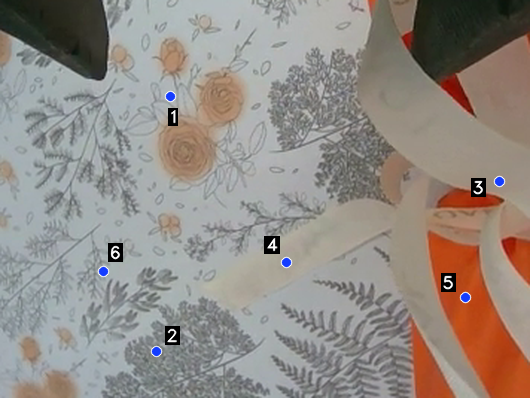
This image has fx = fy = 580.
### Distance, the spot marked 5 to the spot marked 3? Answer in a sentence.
A string stretched from the spot marked 5 to the spot marked 3 would measure 4.2 inches.

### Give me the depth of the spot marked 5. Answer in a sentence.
From the viewpoint of this photo, the spot marked 5 is 9.9 inches away.

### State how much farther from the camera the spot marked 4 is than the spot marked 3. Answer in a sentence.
The extra depth of the spot marked 4 over the spot marked 3 is 7.4 inches.

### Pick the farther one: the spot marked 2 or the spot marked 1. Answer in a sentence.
Of the spot marked 2 and the spot marked 1, the camera is farther from the spot marked 2.

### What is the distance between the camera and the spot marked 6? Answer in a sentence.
Along the camera's viewing axis, the spot marked 6 is 16.2 inches out.

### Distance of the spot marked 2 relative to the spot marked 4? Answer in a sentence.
The spot marked 4 and the spot marked 2 are 5.1 inches apart.

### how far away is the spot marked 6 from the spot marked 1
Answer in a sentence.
The estimated distance from the spot marked 6 to the spot marked 1 is 5.6 inches.

